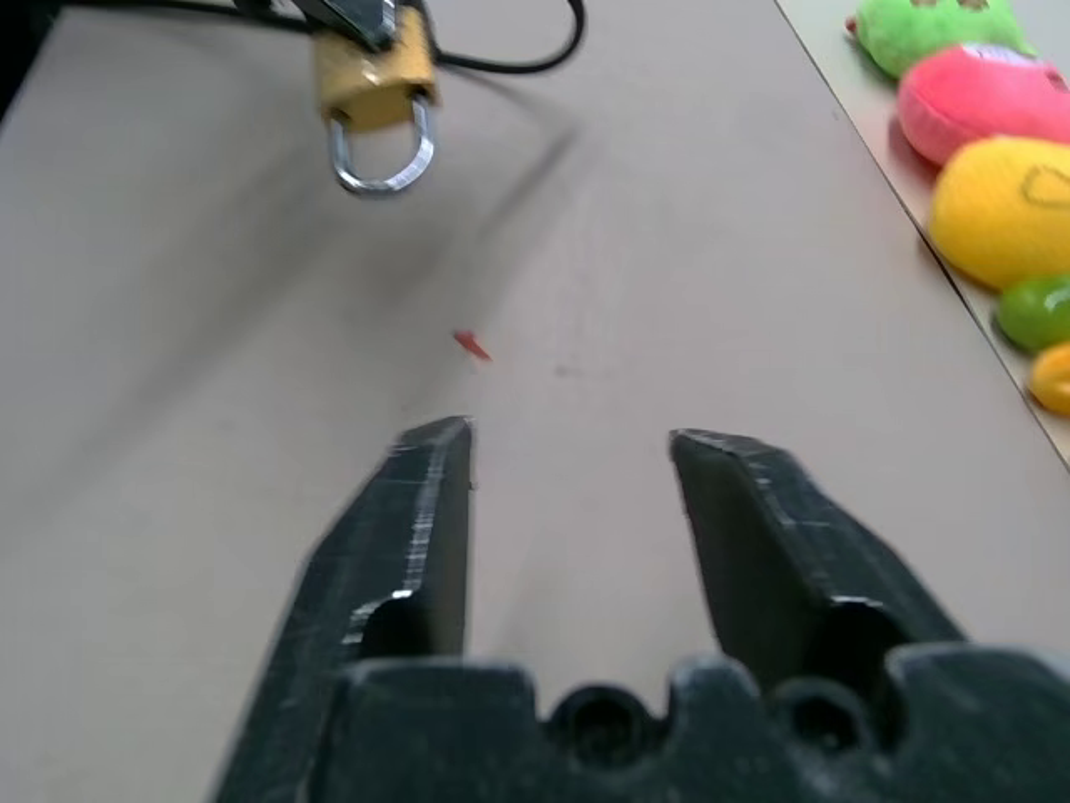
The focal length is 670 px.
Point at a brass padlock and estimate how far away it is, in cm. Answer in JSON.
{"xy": [370, 91], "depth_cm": 14.2}
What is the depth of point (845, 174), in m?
0.354
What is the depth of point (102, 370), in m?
0.201
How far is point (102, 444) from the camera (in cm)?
18.8
